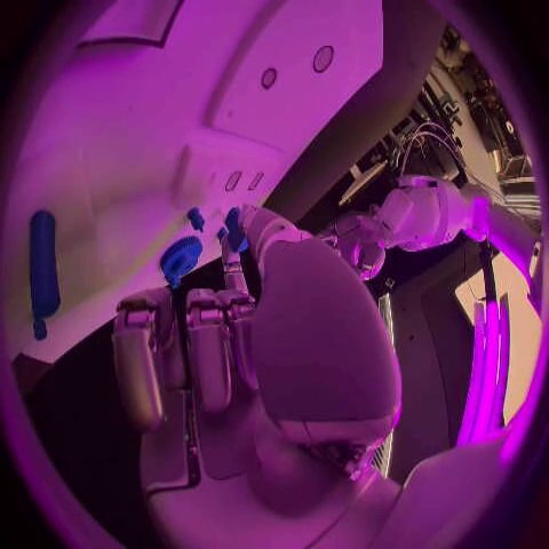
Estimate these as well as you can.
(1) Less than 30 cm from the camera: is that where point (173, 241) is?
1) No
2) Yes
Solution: 2
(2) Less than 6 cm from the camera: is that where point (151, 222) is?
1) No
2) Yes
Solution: 1
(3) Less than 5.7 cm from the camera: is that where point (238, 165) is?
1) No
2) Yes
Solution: 1
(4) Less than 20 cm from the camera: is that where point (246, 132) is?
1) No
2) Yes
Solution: 2
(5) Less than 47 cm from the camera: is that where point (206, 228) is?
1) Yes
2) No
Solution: 1
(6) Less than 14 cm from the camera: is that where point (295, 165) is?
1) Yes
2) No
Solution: 2
